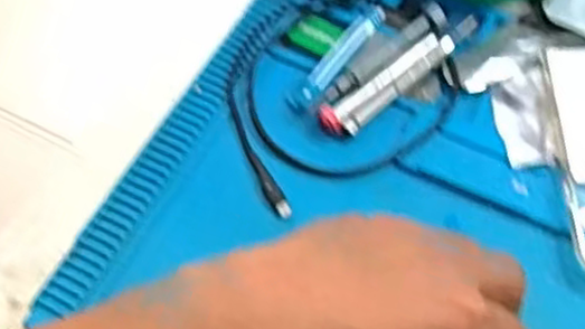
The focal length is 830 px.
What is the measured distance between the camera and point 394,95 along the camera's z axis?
0.499 metres

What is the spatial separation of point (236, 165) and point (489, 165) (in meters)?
0.146

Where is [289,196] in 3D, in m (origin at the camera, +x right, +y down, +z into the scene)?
(-0.002, 0.018, 0.469)

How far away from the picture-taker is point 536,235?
1.500 ft

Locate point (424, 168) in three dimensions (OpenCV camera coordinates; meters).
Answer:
(0.076, 0.002, 0.478)

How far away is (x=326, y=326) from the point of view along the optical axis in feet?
1.026

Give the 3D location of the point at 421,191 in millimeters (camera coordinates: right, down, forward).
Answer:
(73, 15, 473)

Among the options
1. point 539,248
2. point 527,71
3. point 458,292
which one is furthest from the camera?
point 527,71

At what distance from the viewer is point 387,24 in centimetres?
53.2

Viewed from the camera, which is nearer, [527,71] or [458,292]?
[458,292]

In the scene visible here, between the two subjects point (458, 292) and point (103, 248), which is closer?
point (458, 292)

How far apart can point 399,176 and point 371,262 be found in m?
0.145

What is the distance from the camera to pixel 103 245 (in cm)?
45.8

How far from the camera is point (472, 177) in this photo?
0.474 m

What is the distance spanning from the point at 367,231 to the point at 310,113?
15.1cm

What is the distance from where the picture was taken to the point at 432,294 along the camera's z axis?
12.88 inches

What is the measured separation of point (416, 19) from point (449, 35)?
0.023m

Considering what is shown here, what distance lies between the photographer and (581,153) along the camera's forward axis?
469 millimetres

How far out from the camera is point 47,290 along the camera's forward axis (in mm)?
445

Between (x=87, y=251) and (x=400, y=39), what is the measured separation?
227 millimetres

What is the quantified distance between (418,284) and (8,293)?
0.779ft

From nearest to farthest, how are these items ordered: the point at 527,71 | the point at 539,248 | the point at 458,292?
the point at 458,292, the point at 539,248, the point at 527,71
